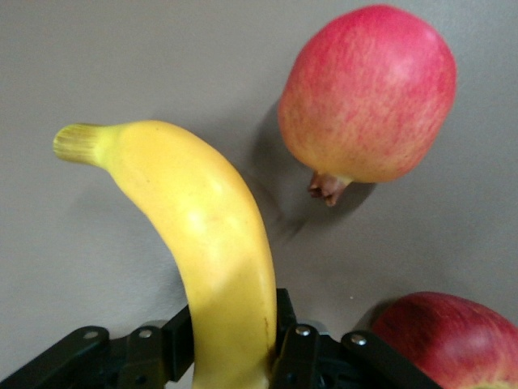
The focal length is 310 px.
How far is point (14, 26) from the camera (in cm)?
19.6
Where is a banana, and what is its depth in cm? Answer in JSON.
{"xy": [197, 200], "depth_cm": 11.2}
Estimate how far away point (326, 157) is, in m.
0.13
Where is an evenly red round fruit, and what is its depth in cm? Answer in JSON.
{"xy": [367, 97], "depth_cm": 11.4}
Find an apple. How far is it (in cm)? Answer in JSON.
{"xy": [463, 344], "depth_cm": 12.1}
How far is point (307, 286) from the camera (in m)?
0.18
